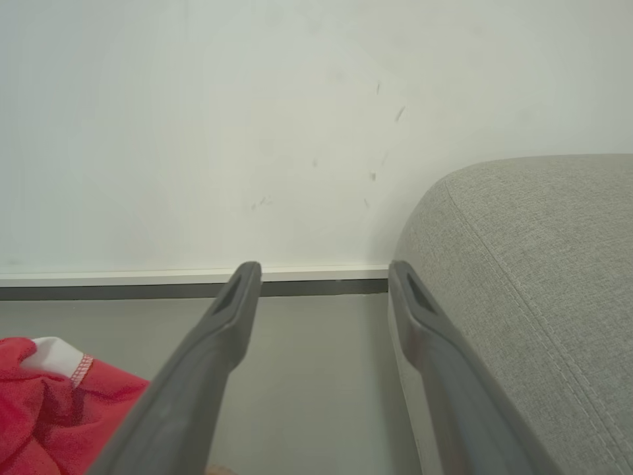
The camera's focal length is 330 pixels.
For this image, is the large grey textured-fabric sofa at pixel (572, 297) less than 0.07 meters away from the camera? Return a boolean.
false
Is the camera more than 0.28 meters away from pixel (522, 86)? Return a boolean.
true
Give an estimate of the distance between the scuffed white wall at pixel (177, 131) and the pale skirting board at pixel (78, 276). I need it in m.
0.358 meters
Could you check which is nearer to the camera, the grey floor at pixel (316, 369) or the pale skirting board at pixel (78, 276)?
the grey floor
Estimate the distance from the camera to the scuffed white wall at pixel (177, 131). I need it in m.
0.466 meters
